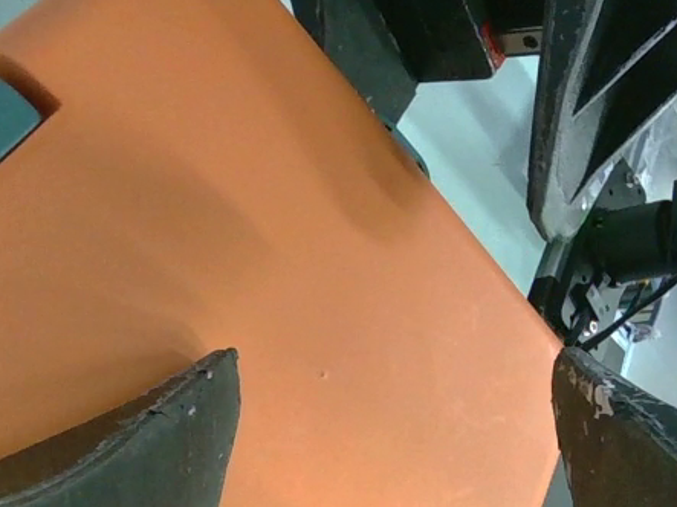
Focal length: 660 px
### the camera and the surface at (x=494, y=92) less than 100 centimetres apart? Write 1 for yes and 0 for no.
1

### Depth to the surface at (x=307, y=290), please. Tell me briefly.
The surface at (x=307, y=290) is at a depth of 17.2 centimetres.

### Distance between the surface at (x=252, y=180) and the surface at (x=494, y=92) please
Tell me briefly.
The surface at (x=494, y=92) lies at a distance from the surface at (x=252, y=180) of about 38.1 centimetres.

